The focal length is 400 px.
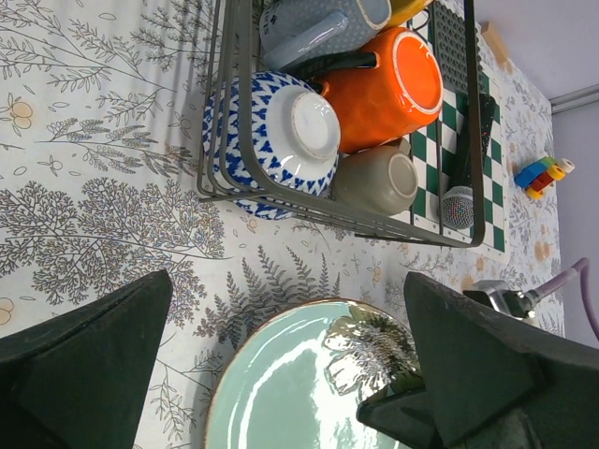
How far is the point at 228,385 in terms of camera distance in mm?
278

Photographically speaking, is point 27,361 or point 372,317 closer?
point 27,361

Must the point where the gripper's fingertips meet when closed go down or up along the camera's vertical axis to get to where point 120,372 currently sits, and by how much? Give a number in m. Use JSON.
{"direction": "down", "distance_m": 0.019}

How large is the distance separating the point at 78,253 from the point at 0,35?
137 mm

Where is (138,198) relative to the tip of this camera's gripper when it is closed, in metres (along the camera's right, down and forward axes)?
(-0.105, -0.038, 0.126)

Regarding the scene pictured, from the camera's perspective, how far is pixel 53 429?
0.248ft

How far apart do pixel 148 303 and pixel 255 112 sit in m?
0.174

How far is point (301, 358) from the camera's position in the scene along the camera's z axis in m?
0.327

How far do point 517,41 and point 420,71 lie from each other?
0.554 metres

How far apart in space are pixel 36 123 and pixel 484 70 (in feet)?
2.226

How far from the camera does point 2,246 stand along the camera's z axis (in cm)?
22.1

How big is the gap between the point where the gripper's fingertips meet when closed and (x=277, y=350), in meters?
0.177

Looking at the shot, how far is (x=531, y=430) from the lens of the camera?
0.232ft

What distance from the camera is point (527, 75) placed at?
823 mm

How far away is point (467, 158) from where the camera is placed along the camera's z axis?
53.8 centimetres

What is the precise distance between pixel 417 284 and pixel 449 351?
0.099ft

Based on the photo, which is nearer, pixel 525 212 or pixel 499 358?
pixel 499 358

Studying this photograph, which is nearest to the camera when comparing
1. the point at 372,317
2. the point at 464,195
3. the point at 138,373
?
the point at 138,373

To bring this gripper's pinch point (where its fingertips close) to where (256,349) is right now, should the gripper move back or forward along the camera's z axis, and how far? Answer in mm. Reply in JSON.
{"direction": "forward", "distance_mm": 144}

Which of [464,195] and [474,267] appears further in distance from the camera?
[474,267]

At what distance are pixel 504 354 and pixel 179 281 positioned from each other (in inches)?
9.59

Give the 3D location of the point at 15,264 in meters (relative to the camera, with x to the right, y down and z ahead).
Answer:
(-0.162, 0.023, 0.223)

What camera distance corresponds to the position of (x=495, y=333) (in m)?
0.086

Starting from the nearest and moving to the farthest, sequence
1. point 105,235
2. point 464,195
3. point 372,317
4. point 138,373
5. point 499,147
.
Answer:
1. point 138,373
2. point 105,235
3. point 372,317
4. point 464,195
5. point 499,147

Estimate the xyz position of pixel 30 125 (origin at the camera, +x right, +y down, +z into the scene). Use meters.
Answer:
(-0.163, -0.060, 0.238)

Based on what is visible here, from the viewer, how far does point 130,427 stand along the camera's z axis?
0.365 feet

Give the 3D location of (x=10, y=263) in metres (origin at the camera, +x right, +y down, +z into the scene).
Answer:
(-0.164, 0.022, 0.222)
